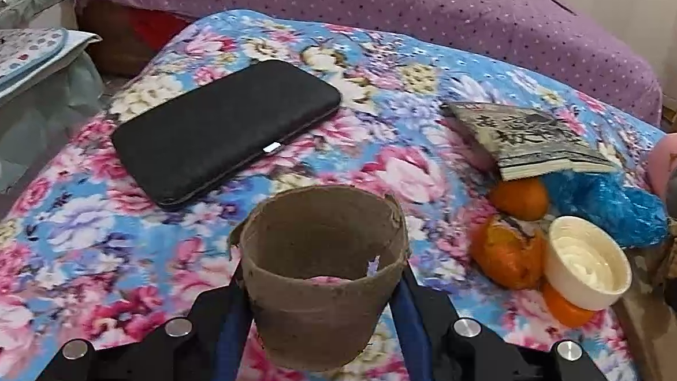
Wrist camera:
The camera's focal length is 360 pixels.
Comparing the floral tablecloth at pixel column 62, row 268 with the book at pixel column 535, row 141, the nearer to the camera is the floral tablecloth.
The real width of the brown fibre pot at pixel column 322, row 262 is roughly 4 centimetres.
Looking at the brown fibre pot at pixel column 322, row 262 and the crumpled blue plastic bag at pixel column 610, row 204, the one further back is the crumpled blue plastic bag.
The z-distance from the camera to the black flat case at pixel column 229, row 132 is 21 centimetres.
